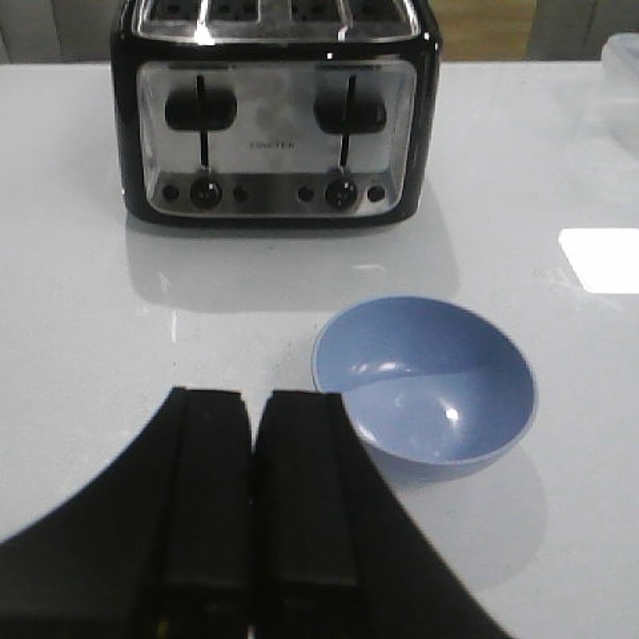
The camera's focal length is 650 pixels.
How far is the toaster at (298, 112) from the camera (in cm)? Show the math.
Physical size ≈ 24.9 cm
Edge pixels: (116, 112), (431, 112)
Size in the image = 431 - 116 = 315 px
Distance = focal length · physical size / size in the image = 650 · 24.9 / 315 = 51.4 cm
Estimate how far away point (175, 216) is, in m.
0.570
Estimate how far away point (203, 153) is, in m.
0.537
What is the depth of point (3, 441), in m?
0.431
